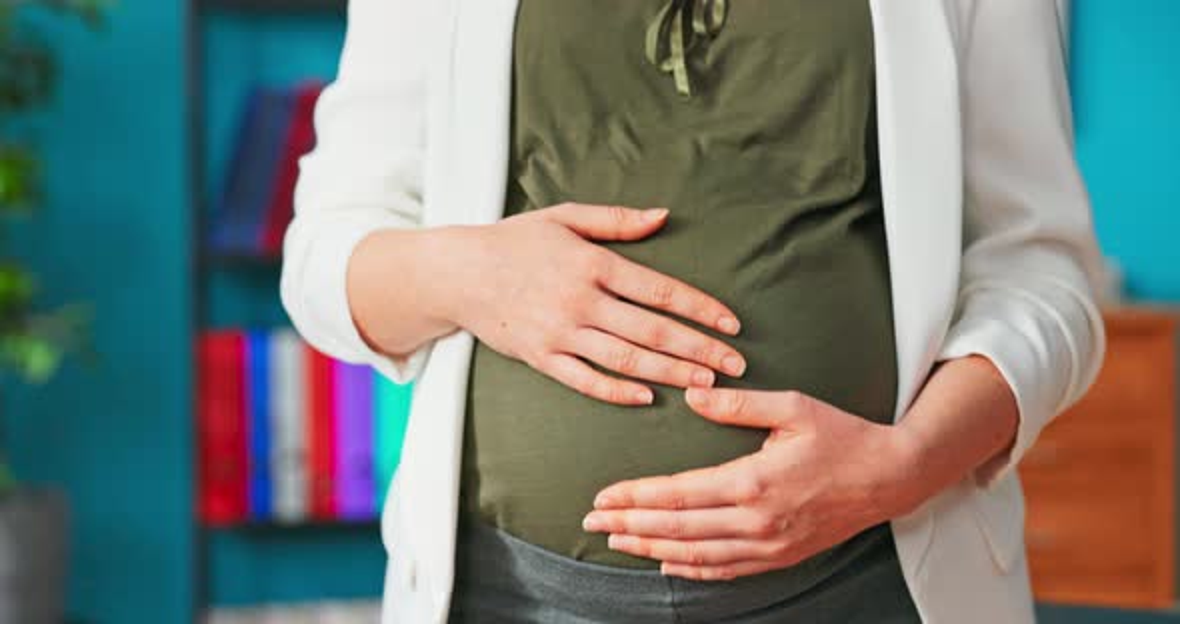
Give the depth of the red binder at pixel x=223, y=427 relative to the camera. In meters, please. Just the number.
3.873
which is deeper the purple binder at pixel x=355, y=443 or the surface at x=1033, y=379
purple binder at pixel x=355, y=443
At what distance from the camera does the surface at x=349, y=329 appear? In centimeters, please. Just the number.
212.1
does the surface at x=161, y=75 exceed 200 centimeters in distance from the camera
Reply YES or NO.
YES
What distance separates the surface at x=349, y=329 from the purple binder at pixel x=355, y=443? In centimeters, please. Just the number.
179.3
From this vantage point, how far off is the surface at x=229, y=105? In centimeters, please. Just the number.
416.8
